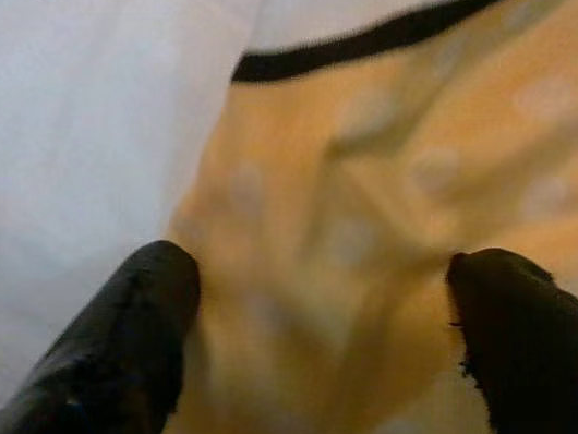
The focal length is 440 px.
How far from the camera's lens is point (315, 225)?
91 millimetres

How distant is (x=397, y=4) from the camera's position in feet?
0.291

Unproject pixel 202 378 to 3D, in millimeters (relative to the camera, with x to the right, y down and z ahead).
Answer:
(-19, 35, 96)

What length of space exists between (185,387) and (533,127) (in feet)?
0.306

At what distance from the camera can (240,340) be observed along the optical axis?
0.311 ft

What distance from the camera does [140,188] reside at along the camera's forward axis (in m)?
0.106

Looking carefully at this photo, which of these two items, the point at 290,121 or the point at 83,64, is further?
the point at 83,64

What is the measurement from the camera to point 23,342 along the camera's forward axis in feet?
0.372

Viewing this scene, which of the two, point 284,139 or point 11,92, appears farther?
point 11,92

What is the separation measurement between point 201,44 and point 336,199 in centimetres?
5.7

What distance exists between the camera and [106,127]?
0.111m

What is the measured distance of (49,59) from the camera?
0.380 feet

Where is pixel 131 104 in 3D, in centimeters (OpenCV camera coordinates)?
(-4.0, -2.8, 11.2)

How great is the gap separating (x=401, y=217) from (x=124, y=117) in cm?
7.2

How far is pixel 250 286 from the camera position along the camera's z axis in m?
0.094

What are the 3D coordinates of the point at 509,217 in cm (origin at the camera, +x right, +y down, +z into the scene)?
(4.9, 0.0, 9.8)

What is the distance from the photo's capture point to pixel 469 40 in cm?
9.1

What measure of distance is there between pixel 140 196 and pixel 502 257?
8.2 cm

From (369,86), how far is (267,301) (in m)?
0.049

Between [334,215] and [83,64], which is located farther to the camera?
[83,64]
